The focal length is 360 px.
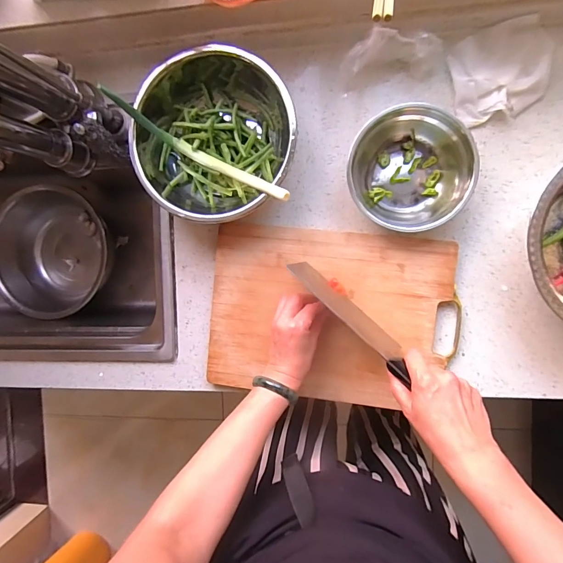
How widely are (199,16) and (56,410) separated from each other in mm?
1570

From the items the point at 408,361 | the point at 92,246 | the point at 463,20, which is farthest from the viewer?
the point at 92,246

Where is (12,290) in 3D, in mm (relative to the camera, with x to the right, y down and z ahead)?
(-586, 19, 791)

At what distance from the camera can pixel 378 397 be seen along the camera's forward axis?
0.547 meters

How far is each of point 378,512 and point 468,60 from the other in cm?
60.4

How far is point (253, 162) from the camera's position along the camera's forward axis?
547 mm

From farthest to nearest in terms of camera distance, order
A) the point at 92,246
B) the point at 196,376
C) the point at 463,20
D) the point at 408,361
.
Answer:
the point at 92,246 → the point at 196,376 → the point at 463,20 → the point at 408,361

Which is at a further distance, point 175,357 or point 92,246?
point 92,246

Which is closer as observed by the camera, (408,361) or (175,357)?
(408,361)

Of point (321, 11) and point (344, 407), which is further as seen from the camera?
point (344, 407)

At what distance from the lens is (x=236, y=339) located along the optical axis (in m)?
0.572

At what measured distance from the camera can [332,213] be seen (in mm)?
560

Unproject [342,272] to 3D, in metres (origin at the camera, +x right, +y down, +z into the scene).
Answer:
(0.092, -0.014, 0.549)

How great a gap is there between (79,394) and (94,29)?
1.416m

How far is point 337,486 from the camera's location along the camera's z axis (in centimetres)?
43.5

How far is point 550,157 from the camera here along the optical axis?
1.701 feet

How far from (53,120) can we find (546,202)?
0.714 meters

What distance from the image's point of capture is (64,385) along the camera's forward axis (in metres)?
0.627

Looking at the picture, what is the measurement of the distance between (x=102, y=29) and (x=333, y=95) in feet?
1.175

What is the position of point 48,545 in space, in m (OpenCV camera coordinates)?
(-0.947, 1.074, 1.481)

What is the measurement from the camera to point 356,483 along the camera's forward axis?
1.454ft

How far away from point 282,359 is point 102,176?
580mm

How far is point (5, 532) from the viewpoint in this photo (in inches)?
52.78
